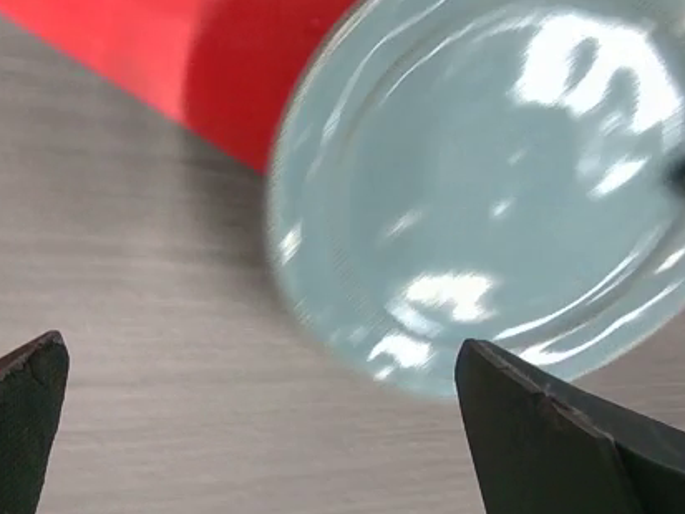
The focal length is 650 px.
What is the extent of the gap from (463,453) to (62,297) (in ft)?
0.922

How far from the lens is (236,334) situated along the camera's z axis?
34.5cm

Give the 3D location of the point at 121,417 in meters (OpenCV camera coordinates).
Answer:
(-0.112, 0.082, 0.321)

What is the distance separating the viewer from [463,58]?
252mm

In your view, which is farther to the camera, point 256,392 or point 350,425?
point 350,425

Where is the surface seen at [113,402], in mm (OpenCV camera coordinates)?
(-116, 73, 318)

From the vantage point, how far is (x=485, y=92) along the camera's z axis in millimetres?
262

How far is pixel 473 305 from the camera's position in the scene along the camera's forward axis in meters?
0.300

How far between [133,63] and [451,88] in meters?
0.144

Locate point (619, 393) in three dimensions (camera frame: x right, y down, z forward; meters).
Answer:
(0.208, 0.104, 0.509)

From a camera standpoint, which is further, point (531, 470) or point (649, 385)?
point (649, 385)

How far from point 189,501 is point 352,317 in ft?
0.500

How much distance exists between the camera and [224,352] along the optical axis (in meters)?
0.344

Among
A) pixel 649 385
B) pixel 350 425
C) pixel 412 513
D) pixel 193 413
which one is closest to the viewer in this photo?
pixel 193 413

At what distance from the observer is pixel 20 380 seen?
0.377 feet

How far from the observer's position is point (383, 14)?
0.743 feet

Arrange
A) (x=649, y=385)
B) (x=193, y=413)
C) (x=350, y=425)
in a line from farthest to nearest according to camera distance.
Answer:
1. (x=649, y=385)
2. (x=350, y=425)
3. (x=193, y=413)

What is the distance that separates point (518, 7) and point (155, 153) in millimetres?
172

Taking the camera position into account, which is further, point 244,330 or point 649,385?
point 649,385

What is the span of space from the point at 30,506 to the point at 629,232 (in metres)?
0.271

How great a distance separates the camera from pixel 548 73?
26.6cm

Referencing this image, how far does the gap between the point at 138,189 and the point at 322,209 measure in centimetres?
10.3

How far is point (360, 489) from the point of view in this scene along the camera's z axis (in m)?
0.405
